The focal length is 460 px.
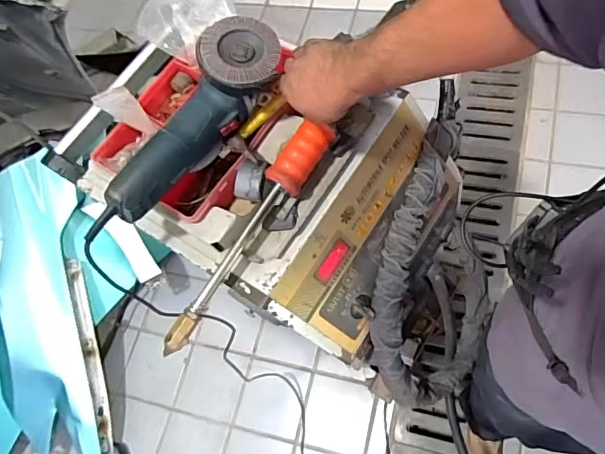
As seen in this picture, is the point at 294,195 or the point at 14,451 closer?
the point at 294,195

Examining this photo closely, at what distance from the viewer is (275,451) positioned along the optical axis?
1.38 meters

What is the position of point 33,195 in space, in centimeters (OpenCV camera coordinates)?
(-82.1, -9.8, 155.0)

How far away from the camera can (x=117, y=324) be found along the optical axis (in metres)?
1.59

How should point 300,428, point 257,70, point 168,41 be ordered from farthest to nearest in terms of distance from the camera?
point 300,428, point 168,41, point 257,70

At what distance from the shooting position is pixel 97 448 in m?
1.42

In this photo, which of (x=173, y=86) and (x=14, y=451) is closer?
(x=173, y=86)

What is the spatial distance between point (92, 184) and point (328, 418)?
3.195ft

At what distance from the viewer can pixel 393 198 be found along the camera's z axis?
0.71 m

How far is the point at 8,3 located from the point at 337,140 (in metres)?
1.44

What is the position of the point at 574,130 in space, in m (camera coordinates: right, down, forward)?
(0.919, -0.329, 1.471)

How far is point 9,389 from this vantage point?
149.4 centimetres

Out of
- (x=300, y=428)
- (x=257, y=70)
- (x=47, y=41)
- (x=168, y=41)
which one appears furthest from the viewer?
(x=47, y=41)

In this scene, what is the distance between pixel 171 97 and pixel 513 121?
121.9cm

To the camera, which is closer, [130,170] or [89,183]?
[130,170]

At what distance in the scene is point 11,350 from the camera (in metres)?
1.48

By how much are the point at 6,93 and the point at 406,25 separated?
75.57 inches

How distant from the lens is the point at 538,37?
36.1cm

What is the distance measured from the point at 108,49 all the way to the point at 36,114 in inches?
15.74

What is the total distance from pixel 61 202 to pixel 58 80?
606mm

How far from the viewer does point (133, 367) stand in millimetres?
1555

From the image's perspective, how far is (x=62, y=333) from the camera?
4.939 ft

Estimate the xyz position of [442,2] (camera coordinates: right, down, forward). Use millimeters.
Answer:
(124, -198, 397)
